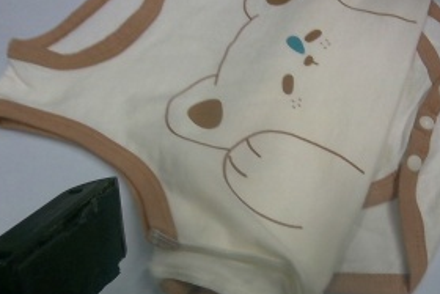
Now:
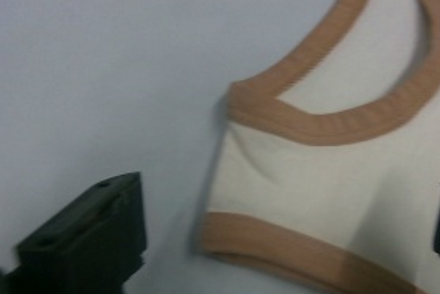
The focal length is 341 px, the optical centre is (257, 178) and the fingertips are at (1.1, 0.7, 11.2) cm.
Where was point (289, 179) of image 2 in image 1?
[40, 86]
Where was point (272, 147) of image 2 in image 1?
[34, 71]
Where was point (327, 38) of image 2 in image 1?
[84, 14]
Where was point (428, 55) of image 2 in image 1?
[142, 14]
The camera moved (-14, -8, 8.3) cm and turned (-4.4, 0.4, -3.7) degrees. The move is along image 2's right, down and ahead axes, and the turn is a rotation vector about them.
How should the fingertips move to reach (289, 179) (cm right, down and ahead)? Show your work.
Match in image 1: (40, 86)
Lens distortion: small
With the camera's turn undone = (40, 86) rotated by (4.4, -0.4, 3.7) degrees = (38, 42)
Parallax in x = 38 - 289 = -251 px
Pixels from centre = 38 - 257 = -219 px
Depth = (focal length * move right - pixels from centre * move ahead) / parallax = (341 * (-14) - (-219) * 8.3) / (-251) = (-4774 - (-1817.7)) / (-251) = -2956.3 / (-251) = 11.8 cm
Right of the camera = (x - centre x) * depth / focal length = (289 - 257) * 11.8 / 341 = 1.1 cm
Down from the camera = (y - centre y) * depth / focal length = (179 - 178) * 11.8 / 341 = 0.0 cm
From the fingertips = (right, down, depth) - fingertips = (1.1, 0.0, 11.8) - (1.1, 0.7, 11.2) = (0.0, -0.7, 0.6) cm
Between the fingers? maybe
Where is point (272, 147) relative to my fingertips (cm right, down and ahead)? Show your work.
Match in image 1: (34, 71)
Lens distortion: small
With the camera's turn undone = (34, 71) rotated by (4.4, -0.4, 3.7) degrees = (32, 26)
Parallax in x = 32 - 272 = -240 px
Pixels from centre = 32 - 257 = -225 px
Depth = (focal length * move right - pixels from centre * move ahead) / parallax = (341 * (-14) - (-225) * 8.3) / (-240) = (-4774 - (-1867.5)) / (-240) = -2906.5 / (-240) = 12.1 cm
Right of the camera = (x - centre x) * depth / focal length = (272 - 257) * 12.1 / 341 = 0.5 cm
Down from the camera = (y - centre y) * depth / focal length = (147 - 178) * 12.1 / 341 = -1.1 cm
From the fingertips = (right, down, depth) - fingertips = (0.5, -1.1, 12.1) - (1.1, 0.7, 11.2) = (-0.6, -1.8, 0.9) cm
Between the fingers? maybe
